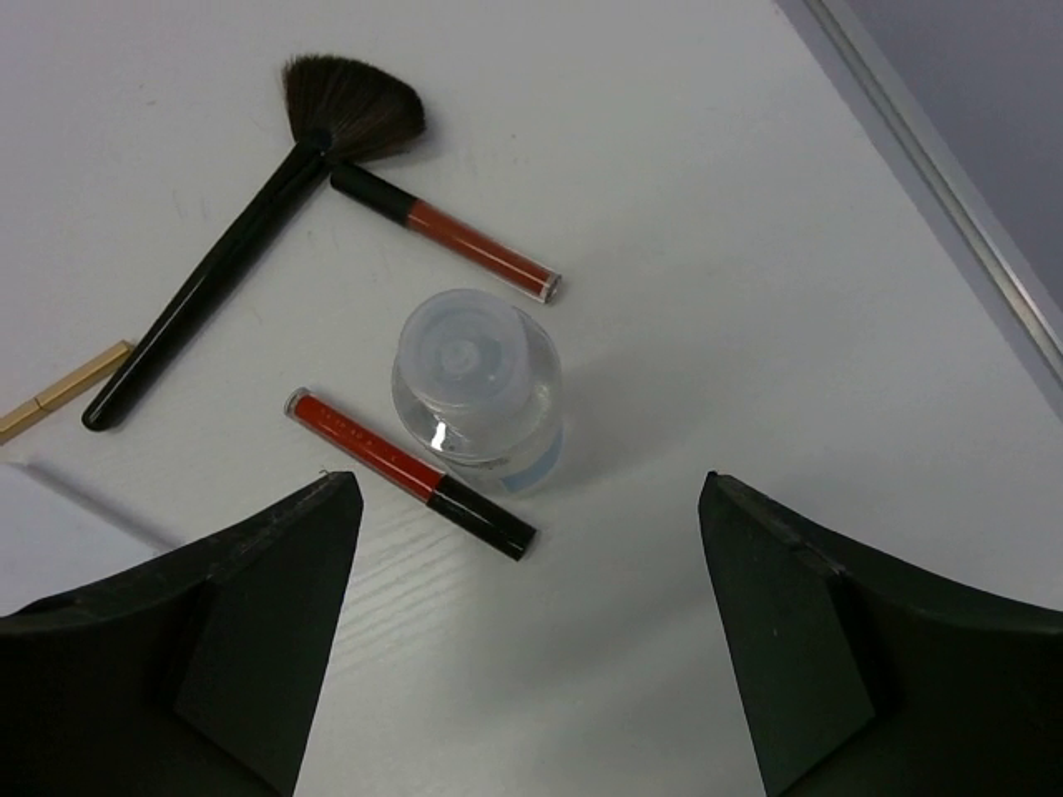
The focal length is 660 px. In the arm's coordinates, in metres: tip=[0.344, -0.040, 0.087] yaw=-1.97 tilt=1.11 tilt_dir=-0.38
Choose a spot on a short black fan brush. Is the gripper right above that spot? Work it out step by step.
Short black fan brush: at (352, 112)
Spot straight below the gripper: (540, 516)
Gap right in the image: about -0.077 m
Gap up in the image: about 0.166 m
Image right, in the arm's axes = (cos(yaw), sin(yaw)) = (cos(-1.97), sin(-1.97)) = (-0.389, -0.921)
Image up, in the arm's axes = (-sin(yaw), cos(yaw)) = (0.921, -0.389)
Move = gap right * image right + gap up * image up = -0.077 * (-0.389, -0.921) + 0.166 * (0.921, -0.389) = (0.183, 0.006) m
Goal = tip + move = (0.344, -0.040) + (0.183, 0.006) = (0.527, -0.034) m
Distance to move = sqrt(0.183^2 + 0.006^2) = 0.183 m
Lined up (within 0.02 m)? 0.183 >= 0.02, so no
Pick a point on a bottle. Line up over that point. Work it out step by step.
Bottle: at (477, 369)
Spot straight below the gripper: (540, 516)
Gap right in the image: about -0.008 m
Gap up in the image: about 0.022 m
Image right, in the arm's axes = (cos(yaw), sin(yaw)) = (cos(-1.97), sin(-1.97)) = (-0.389, -0.921)
Image up, in the arm's axes = (-sin(yaw), cos(yaw)) = (0.921, -0.389)
Move = gap right * image right + gap up * image up = -0.008 * (-0.389, -0.921) + 0.022 * (0.921, -0.389) = (0.023, -0.001) m
Goal = tip + move = (0.344, -0.040) + (0.023, -0.001) = (0.367, -0.041) m
Distance to move = sqrt(0.023^2 + (-0.001)^2) = 0.023 m
Lined up before the move (within 0.02 m)? 0.023 >= 0.02, so no
